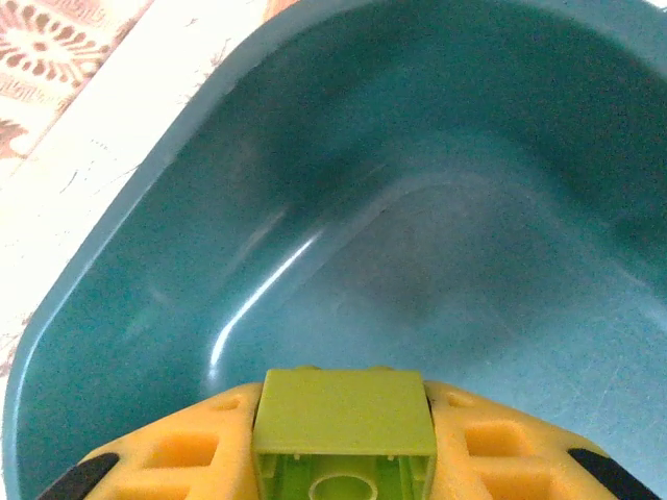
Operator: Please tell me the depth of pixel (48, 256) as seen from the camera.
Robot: About 19.7 cm from the camera.
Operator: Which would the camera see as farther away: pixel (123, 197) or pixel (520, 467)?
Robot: My answer is pixel (123, 197).
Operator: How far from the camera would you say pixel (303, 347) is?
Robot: Estimated at 13.6 cm.
